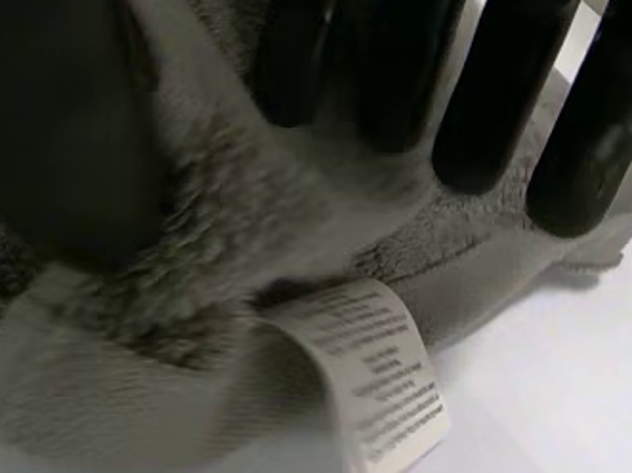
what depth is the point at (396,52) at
14.4 cm.
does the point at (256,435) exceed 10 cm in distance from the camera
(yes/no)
Yes.
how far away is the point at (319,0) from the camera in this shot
13.7 cm.
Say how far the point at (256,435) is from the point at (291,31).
7.7 cm.
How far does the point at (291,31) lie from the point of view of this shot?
13.8 cm.
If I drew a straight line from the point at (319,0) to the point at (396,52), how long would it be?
1.8 cm.
